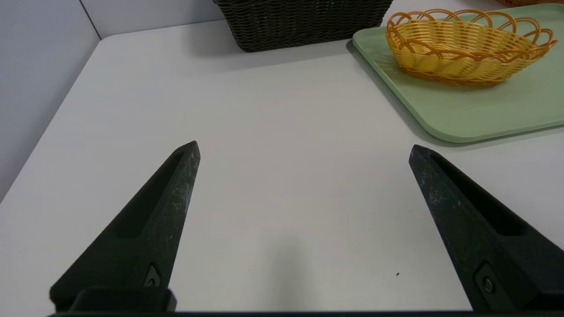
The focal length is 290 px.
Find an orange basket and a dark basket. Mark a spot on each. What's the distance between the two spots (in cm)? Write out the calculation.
Orange basket: pixel (453, 51), depth ≈ 30.0 cm
Dark basket: pixel (273, 24), depth ≈ 40.8 cm
Difference in the image plane ≈ 21.1 cm
Depth difference = 40.8 − 30.0 = 10.8 cm
Straight-line distance = √(difference in the image plane² + depth difference²) = √(21.1² + 10.8²) = 23.7 cm
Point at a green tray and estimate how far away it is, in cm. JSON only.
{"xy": [465, 113], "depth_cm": 30.8}
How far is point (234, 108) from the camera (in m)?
0.346
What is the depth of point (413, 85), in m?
0.353
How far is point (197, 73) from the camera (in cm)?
41.2
